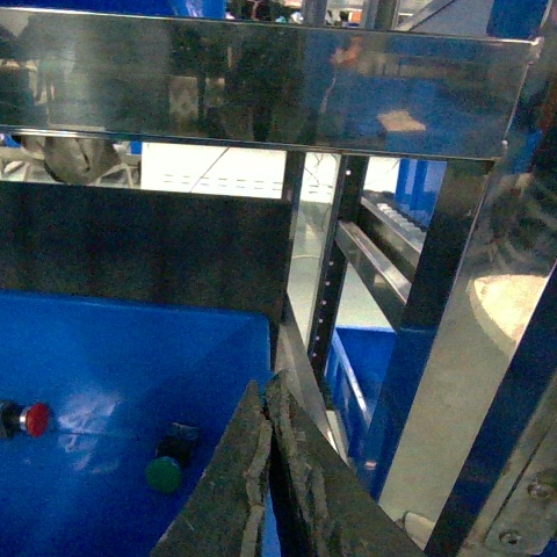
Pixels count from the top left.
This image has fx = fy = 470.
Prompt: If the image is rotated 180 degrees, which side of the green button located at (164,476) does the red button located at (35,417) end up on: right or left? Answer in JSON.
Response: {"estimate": "right"}

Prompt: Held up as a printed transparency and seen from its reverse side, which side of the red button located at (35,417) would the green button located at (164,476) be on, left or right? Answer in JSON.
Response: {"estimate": "left"}

